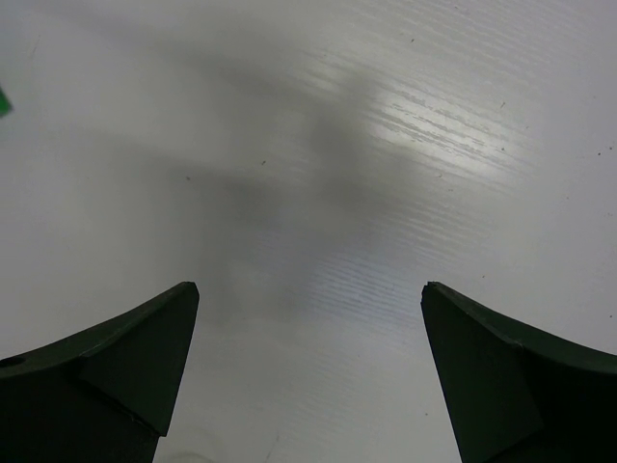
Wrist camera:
<question>is the camera less than 10cm away from the spot at (393, 377)</question>
<answer>no</answer>
<question>Check whether the distance from the camera to the spot at (573, 367) is below 3.6cm.</question>
<answer>no</answer>
<question>Can you tell how far the spot at (402, 141) is from the camera? Report lengths in cm.</question>
<answer>18.4</answer>
<question>I want to know how far the spot at (582, 189) is from the camera. Report lengths in cm.</question>
<answer>18.4</answer>
<question>How far apart are the spot at (582, 189) and the spot at (519, 31) in real space, point to point? Report lengths in cm.</question>
<answer>8.1</answer>
<question>Does the spot at (283, 84) lie beyond 40cm of the camera?</question>
<answer>no</answer>
<question>distance camera the spot at (147, 293)
Report lengths in cm.</question>
<answer>22.1</answer>
<question>What distance separates the spot at (519, 31) from the camera? Report lengths in cm.</question>
<answer>16.6</answer>
